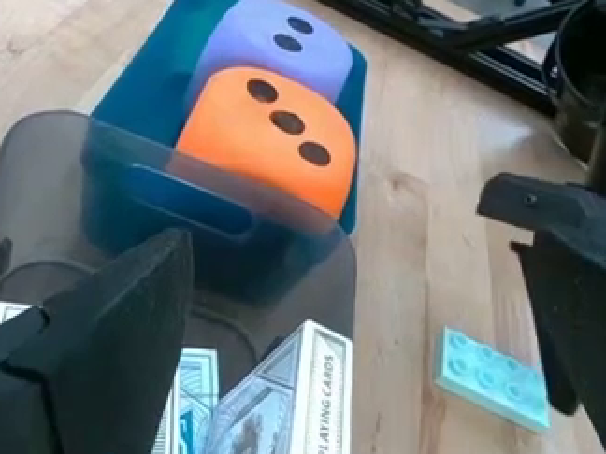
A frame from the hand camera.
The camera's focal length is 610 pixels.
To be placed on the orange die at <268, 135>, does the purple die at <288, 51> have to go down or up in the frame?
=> down
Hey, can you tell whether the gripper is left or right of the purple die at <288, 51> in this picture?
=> right
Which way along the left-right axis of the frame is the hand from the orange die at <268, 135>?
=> right
